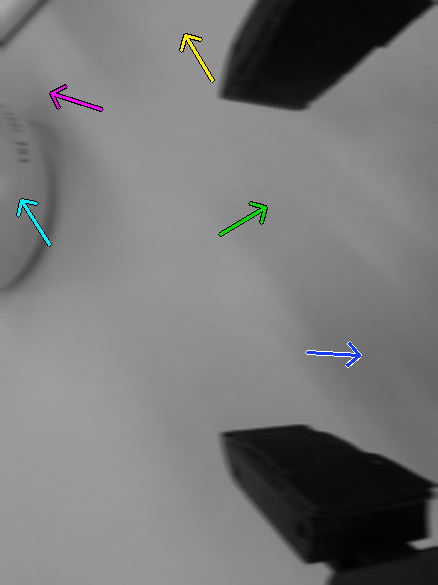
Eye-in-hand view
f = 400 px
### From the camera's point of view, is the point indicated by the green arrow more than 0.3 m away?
no

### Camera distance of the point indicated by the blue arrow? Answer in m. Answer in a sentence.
In camera coordinates, the point indicated by the blue arrow has a depth of 0.127 m.

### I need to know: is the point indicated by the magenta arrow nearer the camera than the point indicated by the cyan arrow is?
no

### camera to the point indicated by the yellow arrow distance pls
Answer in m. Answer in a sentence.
In this image, the depth of the point indicated by the yellow arrow is roughly 0.172 m.

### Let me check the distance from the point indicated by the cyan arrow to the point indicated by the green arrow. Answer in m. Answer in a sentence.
The distance of the point indicated by the cyan arrow from the point indicated by the green arrow is about 0.117 m.

